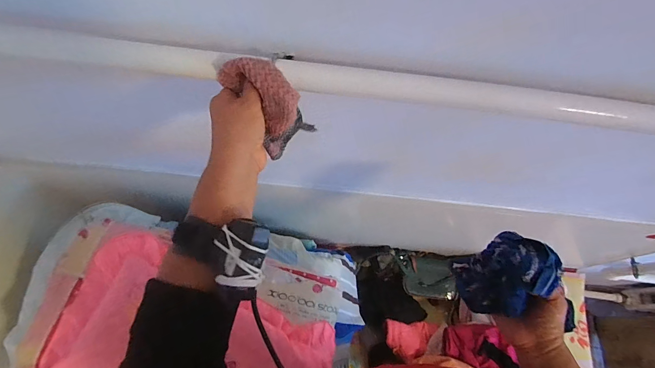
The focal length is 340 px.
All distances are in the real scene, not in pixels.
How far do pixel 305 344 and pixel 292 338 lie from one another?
1.36 inches

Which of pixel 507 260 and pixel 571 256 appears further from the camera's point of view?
pixel 571 256

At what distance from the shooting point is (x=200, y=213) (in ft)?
1.049

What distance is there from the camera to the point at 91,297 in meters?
0.707

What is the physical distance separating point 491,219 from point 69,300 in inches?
48.46

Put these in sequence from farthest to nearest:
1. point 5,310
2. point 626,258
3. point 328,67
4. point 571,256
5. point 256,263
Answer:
point 571,256
point 626,258
point 5,310
point 328,67
point 256,263

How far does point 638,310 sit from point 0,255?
2.368 m

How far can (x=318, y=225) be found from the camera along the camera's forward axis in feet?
3.894

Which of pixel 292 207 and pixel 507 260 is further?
pixel 292 207

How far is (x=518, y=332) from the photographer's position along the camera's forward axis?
42.1cm

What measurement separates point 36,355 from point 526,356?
87.3 centimetres

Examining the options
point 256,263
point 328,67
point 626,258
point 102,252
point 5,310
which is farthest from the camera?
point 626,258

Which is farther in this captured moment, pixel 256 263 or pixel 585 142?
pixel 585 142

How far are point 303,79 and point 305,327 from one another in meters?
0.566

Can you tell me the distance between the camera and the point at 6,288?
0.864 m

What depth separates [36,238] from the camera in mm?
911

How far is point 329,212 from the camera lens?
1210 millimetres

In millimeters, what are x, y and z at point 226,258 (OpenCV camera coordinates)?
(-87, 65, 298)

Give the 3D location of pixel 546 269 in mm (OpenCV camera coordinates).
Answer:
(262, 102, 402)

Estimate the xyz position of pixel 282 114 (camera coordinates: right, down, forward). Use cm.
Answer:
(-4.7, -7.3, 36.2)

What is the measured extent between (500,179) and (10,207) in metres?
1.316

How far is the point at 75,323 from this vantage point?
2.240 ft

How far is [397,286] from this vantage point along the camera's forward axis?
1208 millimetres
